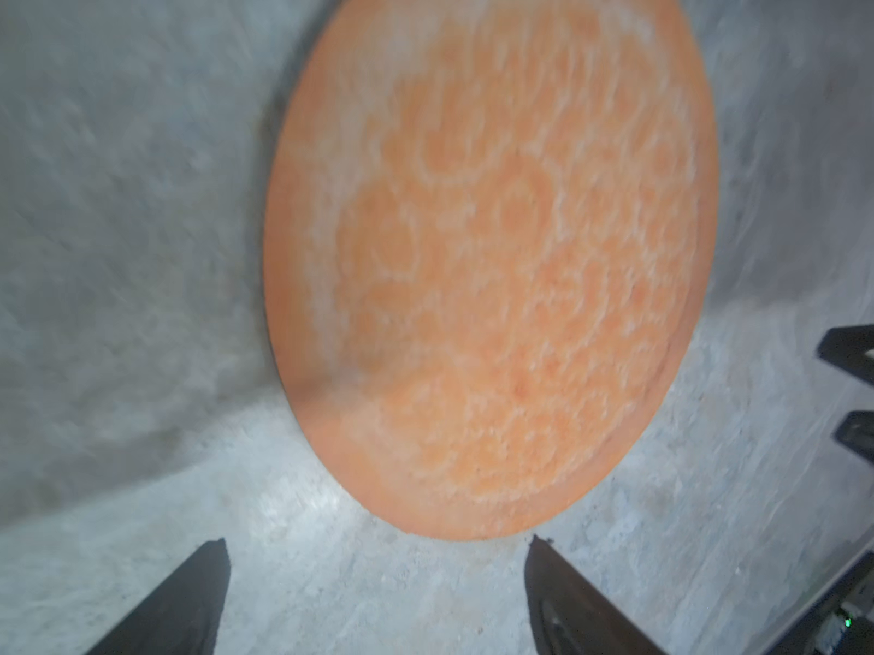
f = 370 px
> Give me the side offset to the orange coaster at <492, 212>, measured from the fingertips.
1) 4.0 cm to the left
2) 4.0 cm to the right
2) 4.0 cm to the right
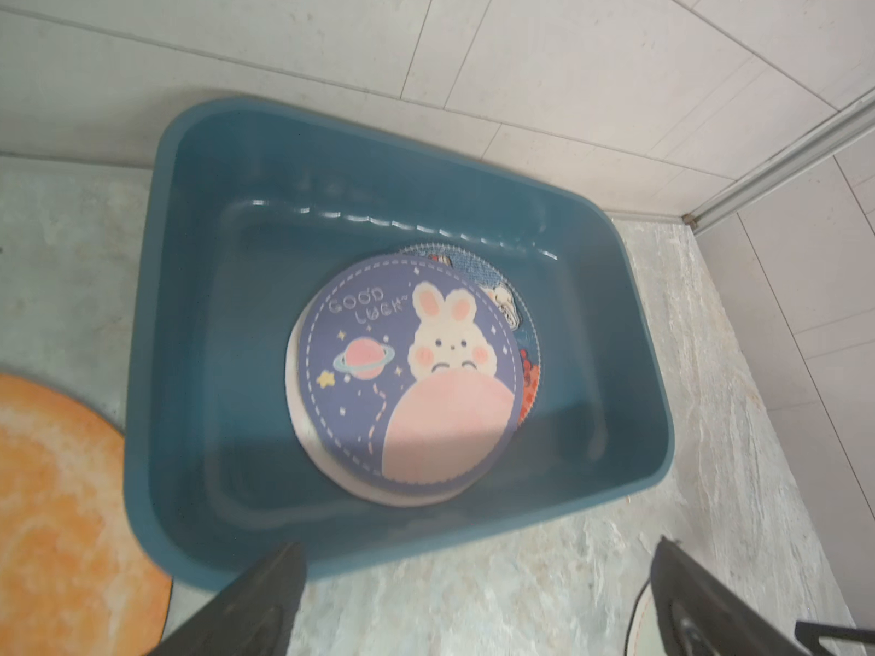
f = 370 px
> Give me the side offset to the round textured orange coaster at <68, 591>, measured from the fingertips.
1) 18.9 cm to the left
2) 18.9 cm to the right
1) 18.9 cm to the left
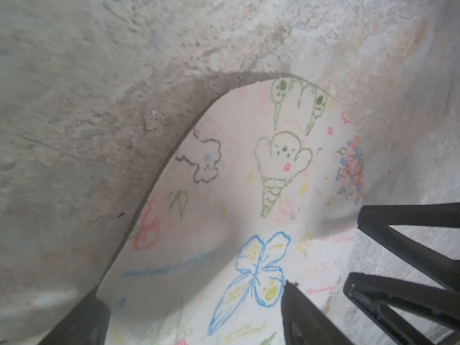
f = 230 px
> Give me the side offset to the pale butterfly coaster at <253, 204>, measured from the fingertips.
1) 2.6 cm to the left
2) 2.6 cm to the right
2) 2.6 cm to the right
